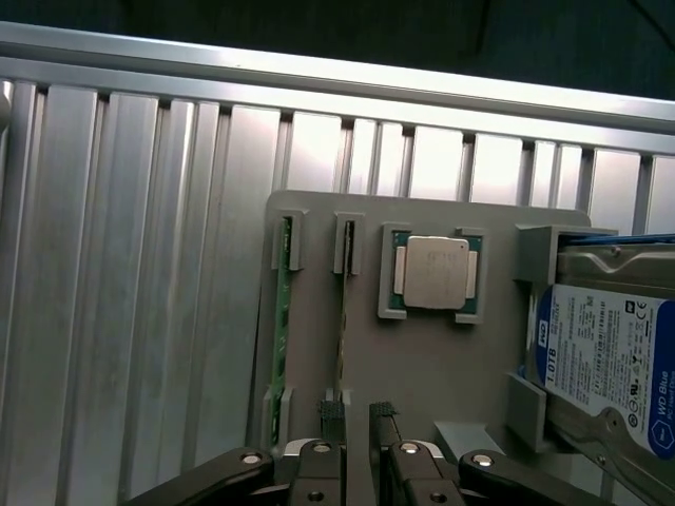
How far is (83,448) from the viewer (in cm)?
26.7

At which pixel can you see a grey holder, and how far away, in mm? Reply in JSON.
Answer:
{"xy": [422, 370], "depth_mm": 264}

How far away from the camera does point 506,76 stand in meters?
1.131

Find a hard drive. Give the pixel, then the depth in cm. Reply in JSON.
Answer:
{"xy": [608, 357], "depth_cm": 18.4}

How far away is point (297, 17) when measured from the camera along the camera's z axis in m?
1.110

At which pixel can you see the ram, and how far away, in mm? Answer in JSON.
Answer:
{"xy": [340, 315], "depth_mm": 262}

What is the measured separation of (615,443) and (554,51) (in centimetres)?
126.0

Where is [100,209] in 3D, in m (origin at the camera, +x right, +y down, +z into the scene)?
(-0.153, -0.031, 0.267)

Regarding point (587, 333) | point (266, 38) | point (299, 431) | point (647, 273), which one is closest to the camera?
point (647, 273)

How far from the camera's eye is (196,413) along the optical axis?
0.267 m

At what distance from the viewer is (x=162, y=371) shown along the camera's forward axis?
10.53 inches

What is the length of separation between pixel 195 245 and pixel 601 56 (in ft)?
4.362

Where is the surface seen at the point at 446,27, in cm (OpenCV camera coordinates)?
(30.1, -63.0, 112.7)

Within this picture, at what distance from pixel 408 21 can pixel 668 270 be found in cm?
116.8

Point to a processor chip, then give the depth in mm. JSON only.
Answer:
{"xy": [435, 271], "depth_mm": 250}

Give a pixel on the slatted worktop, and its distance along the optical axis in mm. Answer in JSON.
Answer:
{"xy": [137, 264], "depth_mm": 267}

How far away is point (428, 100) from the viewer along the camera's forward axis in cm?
27.4

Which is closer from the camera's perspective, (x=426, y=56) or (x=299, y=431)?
(x=299, y=431)

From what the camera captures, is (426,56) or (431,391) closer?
(431,391)

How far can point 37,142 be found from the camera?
26.6 centimetres

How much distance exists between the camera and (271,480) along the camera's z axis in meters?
0.100

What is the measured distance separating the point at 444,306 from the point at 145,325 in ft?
0.625
